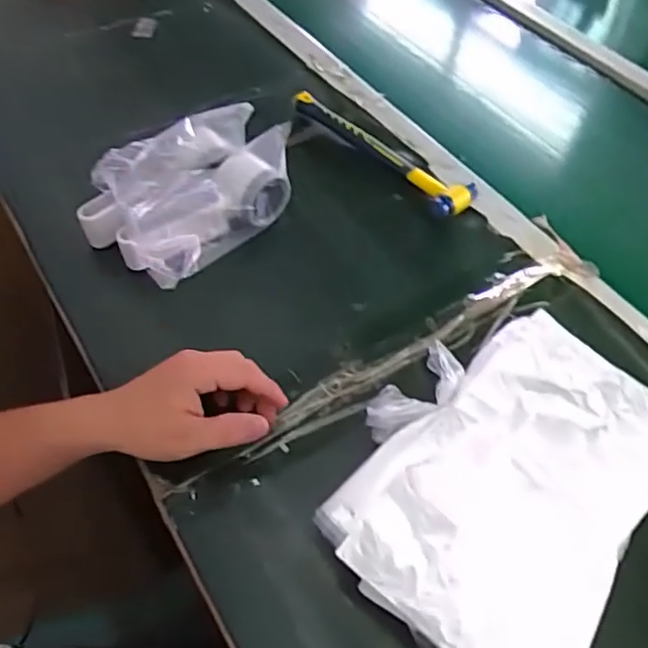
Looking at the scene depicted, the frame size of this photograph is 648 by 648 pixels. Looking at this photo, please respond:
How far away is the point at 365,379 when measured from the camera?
0.514 metres

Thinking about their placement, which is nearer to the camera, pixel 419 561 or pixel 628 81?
pixel 419 561

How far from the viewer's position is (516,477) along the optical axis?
0.405 m

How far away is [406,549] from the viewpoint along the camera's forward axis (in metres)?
0.391

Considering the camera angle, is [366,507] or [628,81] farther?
[628,81]

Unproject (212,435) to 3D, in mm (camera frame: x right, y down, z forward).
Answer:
(-78, 78, 431)

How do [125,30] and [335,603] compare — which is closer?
[335,603]

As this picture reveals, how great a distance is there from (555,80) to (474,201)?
2272 millimetres

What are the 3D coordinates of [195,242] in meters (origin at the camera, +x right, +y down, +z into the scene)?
(-0.121, -0.077, 0.583)

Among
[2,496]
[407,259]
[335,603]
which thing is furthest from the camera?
[407,259]

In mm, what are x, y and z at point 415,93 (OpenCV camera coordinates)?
(291, -729, 1966)

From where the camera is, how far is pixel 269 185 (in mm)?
590

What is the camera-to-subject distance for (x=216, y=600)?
41.2cm

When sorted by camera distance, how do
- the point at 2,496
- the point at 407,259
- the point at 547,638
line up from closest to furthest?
1. the point at 547,638
2. the point at 2,496
3. the point at 407,259

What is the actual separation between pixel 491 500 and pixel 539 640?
8.3cm

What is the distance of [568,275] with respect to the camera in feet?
1.941

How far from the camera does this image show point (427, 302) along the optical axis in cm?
57.1

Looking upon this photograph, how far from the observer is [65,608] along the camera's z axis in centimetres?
89.2

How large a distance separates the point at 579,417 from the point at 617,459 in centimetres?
3.6

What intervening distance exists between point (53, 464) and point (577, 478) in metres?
0.371

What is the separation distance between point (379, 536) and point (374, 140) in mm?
452

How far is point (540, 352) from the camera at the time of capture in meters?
0.458

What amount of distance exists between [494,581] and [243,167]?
41.4 centimetres
